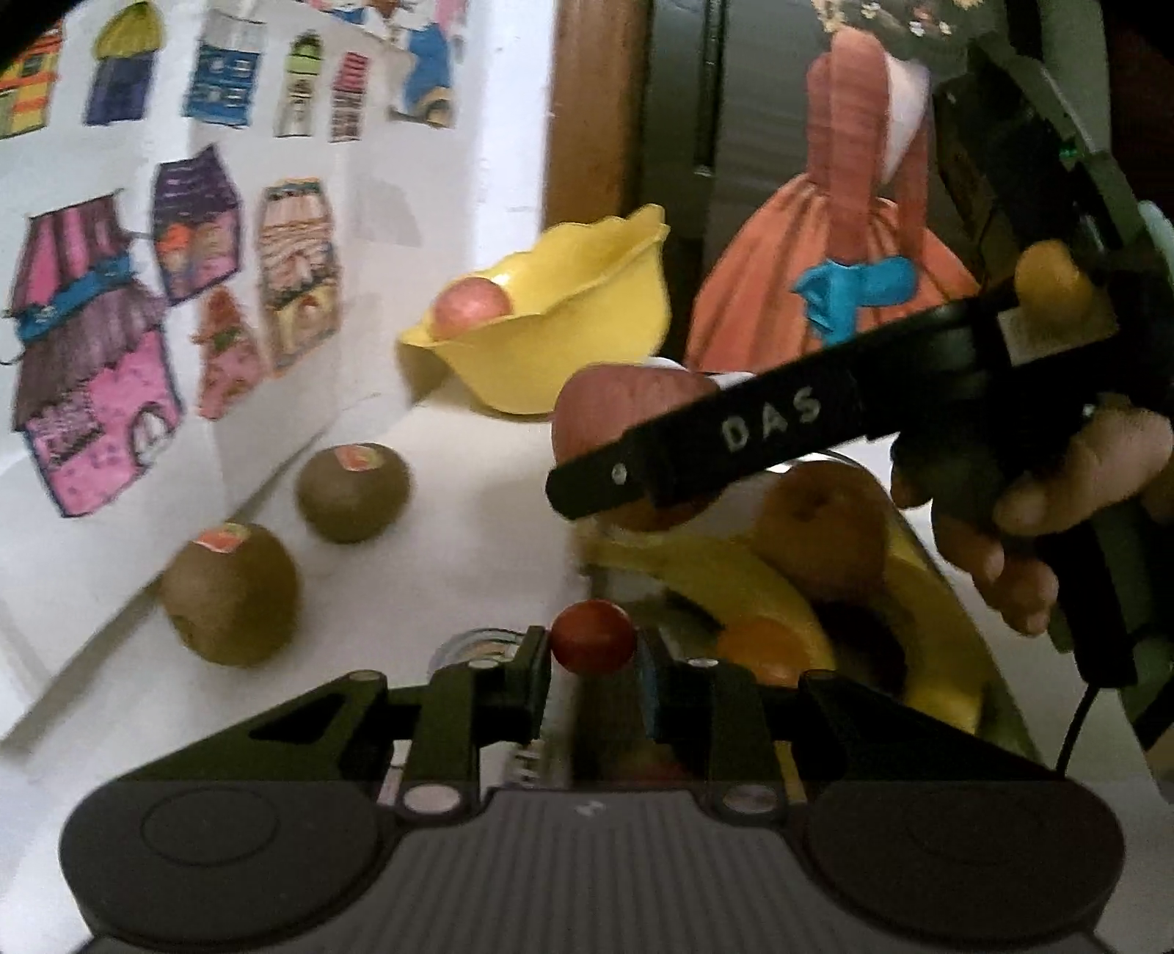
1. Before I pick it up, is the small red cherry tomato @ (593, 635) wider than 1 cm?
yes
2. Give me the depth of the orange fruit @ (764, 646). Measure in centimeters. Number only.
15.3
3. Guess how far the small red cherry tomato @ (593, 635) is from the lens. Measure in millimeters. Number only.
126
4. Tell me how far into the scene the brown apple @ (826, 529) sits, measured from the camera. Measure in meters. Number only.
0.205
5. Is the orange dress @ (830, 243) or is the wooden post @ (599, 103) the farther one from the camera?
orange dress
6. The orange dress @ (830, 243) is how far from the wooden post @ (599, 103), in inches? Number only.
18.5
